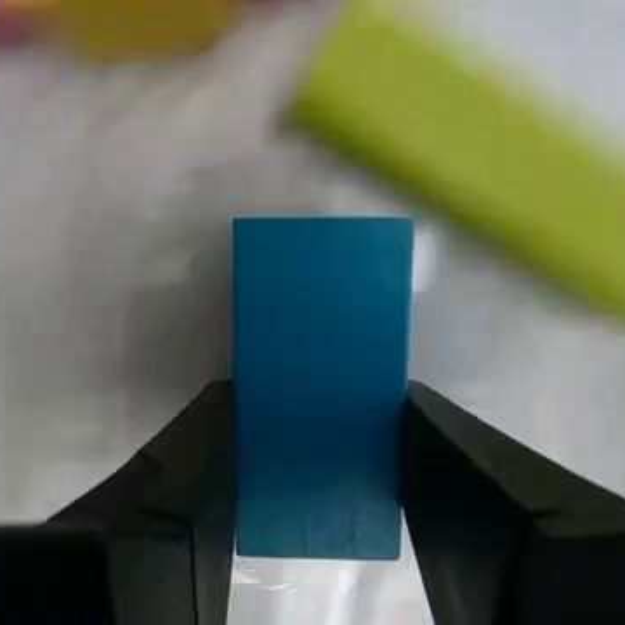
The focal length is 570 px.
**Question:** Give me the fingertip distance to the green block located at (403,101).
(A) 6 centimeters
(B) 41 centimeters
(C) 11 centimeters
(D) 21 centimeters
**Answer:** (A)

